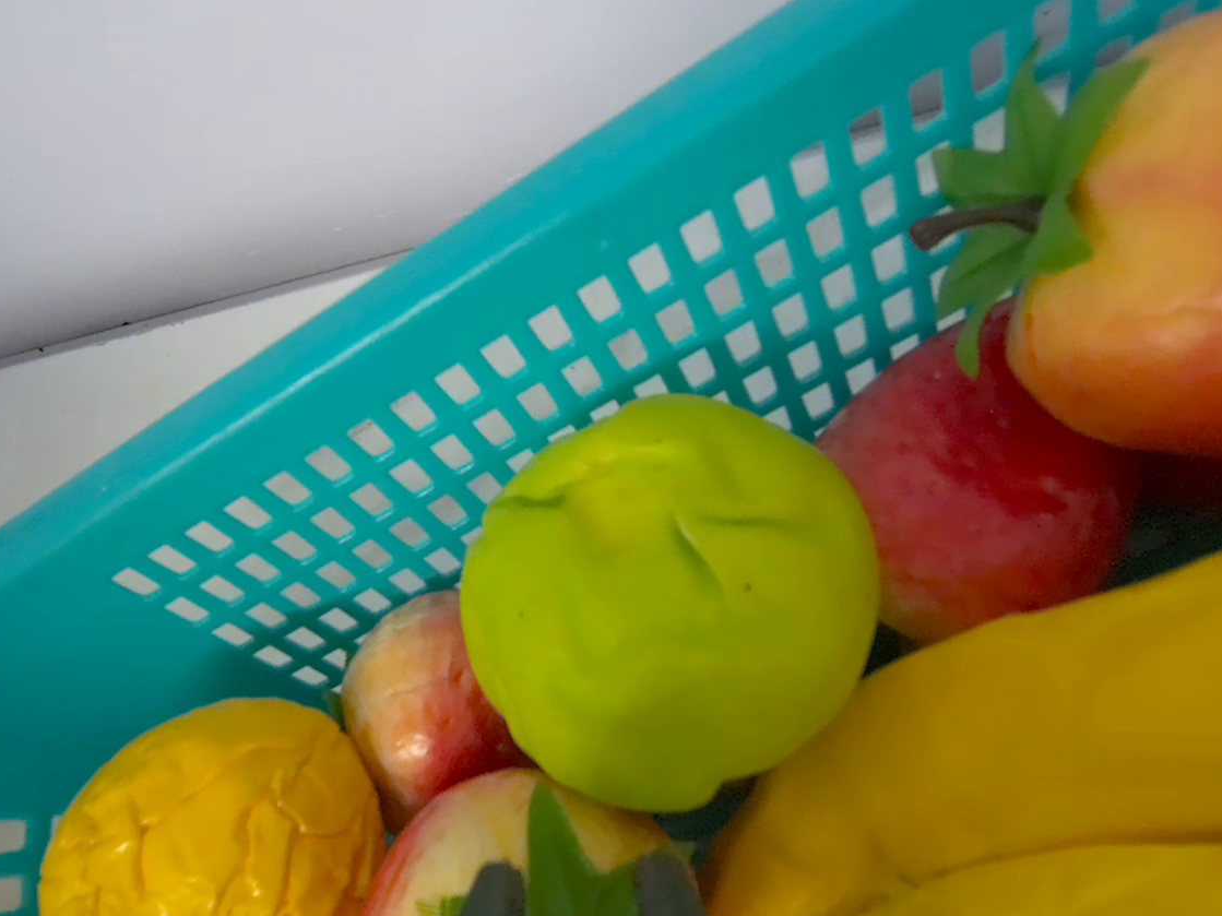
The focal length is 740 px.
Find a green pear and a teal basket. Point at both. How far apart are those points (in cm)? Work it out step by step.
Green pear: pixel (668, 603), depth ~ 11.4 cm
Teal basket: pixel (329, 431), depth ~ 14.5 cm
Difference in the image plane ~ 6.8 cm
Depth difference = 14.5 - 11.4 = 3.1 cm
Distance = sqrt(difference in the image plane**2 + depth difference**2) = sqrt(6.8**2 + 3.1**2) = 7.5 cm
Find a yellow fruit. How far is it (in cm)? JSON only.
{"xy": [204, 887], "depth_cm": 13.0}
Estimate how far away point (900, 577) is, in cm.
13.6
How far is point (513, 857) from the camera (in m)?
0.112
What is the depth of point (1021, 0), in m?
0.113
